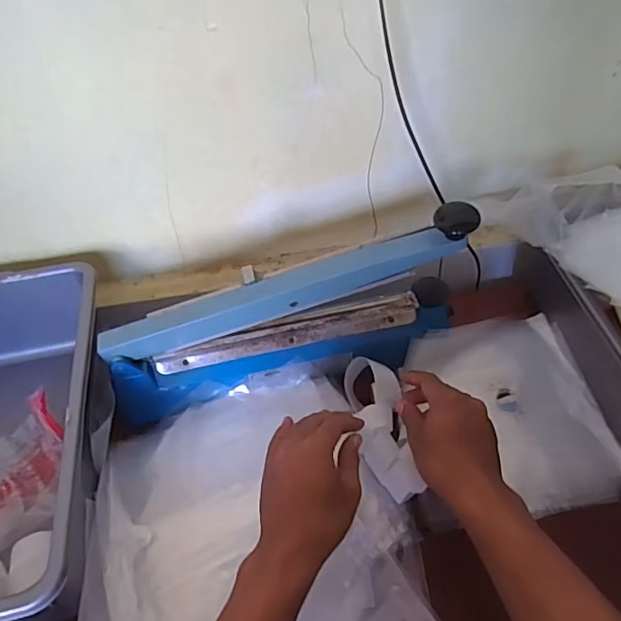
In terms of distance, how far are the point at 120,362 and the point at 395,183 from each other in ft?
1.323

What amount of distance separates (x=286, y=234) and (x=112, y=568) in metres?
0.430

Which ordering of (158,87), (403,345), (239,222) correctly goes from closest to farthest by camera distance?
(158,87) → (403,345) → (239,222)

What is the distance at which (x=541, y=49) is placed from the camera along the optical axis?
23.23 inches

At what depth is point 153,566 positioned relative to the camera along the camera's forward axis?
1.622ft

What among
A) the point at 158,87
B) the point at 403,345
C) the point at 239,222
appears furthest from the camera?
the point at 239,222

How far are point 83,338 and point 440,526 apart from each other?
0.410 metres

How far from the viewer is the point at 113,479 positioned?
1.769ft

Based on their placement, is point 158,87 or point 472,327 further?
point 472,327

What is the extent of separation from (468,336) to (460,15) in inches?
14.25

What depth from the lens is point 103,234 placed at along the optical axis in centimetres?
65.4

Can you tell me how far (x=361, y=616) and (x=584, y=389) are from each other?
35.2cm

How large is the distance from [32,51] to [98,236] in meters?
0.219

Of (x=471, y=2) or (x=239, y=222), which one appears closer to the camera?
(x=471, y=2)

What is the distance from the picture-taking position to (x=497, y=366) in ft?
2.040

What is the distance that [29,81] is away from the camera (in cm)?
52.8

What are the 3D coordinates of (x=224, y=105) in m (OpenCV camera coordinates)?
(-0.094, -0.225, 0.559)

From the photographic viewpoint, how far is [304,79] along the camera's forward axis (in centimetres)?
55.3

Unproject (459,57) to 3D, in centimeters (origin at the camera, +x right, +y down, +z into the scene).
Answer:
(17.1, -28.9, 58.2)

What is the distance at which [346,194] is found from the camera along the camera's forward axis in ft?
2.180

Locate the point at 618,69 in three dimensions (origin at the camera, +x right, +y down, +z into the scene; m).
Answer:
(0.367, -0.287, 0.607)

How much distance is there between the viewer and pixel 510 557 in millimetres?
381

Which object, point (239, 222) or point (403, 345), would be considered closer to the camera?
point (403, 345)
